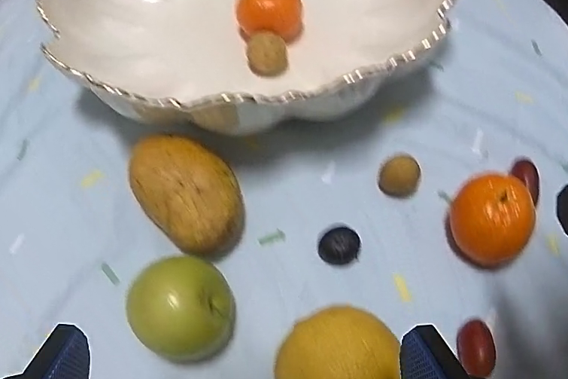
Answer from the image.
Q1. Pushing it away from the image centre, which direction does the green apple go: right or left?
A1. Left.

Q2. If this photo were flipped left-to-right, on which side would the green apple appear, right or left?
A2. Right.

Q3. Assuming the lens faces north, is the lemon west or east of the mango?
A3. East.

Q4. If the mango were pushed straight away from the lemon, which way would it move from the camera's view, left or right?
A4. Left.

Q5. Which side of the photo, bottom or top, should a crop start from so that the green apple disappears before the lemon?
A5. Top.

